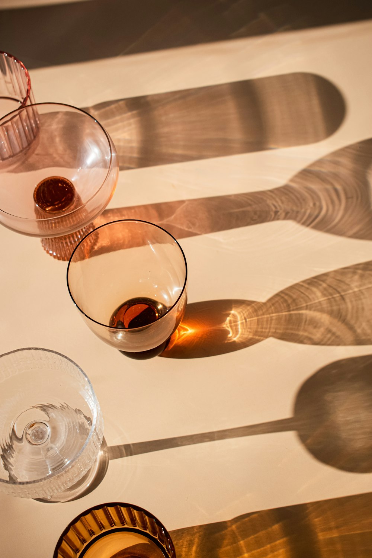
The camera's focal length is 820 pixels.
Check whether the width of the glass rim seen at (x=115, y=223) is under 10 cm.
Yep
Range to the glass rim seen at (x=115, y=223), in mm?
615 mm
